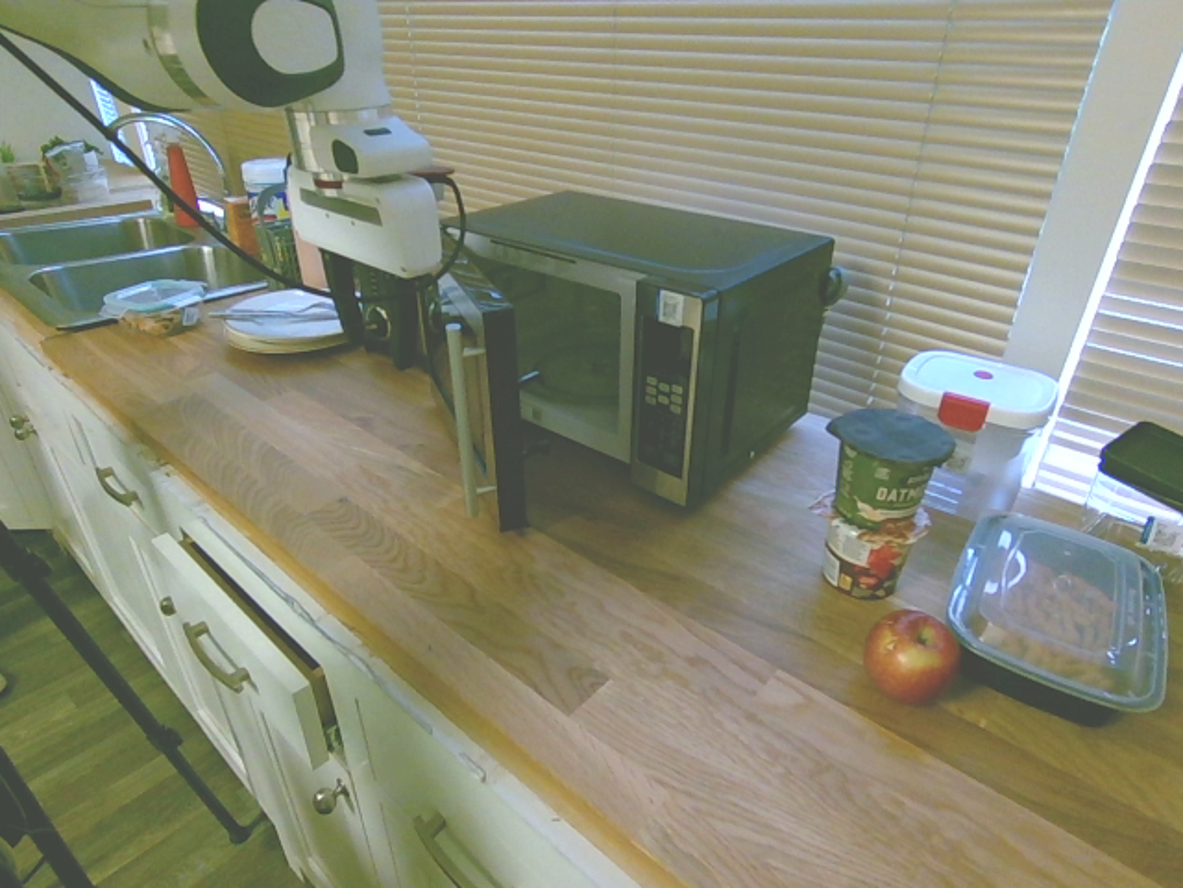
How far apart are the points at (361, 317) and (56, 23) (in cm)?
31.4
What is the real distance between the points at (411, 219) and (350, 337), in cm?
19.2
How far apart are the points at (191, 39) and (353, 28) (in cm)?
12.4
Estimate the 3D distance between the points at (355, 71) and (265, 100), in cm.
9.1
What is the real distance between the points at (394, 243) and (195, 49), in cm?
17.6
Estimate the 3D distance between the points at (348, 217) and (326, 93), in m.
0.100
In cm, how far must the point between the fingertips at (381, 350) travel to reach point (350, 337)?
4.2
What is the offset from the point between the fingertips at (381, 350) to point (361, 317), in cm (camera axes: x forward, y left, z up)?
1.7, 2.5, 3.5
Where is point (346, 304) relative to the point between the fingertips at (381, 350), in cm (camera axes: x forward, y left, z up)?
0.1, 3.4, 4.5
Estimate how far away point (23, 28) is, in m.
0.465
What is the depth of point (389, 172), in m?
0.559
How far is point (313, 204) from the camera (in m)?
0.658
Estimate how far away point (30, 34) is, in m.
0.472
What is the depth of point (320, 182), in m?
0.608
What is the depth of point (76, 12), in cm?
48.4
